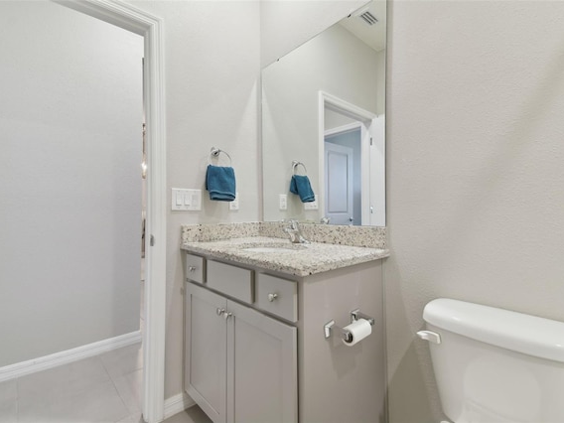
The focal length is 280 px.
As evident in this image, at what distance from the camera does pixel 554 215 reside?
830mm

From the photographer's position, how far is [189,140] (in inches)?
63.2

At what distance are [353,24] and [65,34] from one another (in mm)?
2102

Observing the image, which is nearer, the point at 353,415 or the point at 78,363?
the point at 353,415

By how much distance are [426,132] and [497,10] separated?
0.44 m

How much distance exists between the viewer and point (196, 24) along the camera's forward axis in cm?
164

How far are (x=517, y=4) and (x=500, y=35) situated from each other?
0.31 ft

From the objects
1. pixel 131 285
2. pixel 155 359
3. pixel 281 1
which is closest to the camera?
pixel 155 359

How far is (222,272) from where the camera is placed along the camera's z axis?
126cm

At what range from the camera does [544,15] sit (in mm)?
848

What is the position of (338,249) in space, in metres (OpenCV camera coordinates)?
(0.25, 0.17, 1.25)

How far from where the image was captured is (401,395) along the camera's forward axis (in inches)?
46.2

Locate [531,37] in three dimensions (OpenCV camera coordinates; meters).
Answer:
(0.80, -0.56, 0.87)

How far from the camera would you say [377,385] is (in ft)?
3.86

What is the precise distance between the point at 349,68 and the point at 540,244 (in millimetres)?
1133

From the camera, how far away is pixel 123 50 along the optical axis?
2.33 meters

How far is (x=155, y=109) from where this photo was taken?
147 cm

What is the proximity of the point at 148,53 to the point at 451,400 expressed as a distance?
1.96m

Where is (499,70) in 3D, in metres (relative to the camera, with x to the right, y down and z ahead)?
(0.75, -0.48, 0.93)

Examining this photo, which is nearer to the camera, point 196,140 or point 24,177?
point 196,140

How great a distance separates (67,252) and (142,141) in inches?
40.8

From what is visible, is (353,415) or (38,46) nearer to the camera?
(353,415)

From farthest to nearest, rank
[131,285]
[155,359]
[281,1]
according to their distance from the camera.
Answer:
[131,285], [281,1], [155,359]
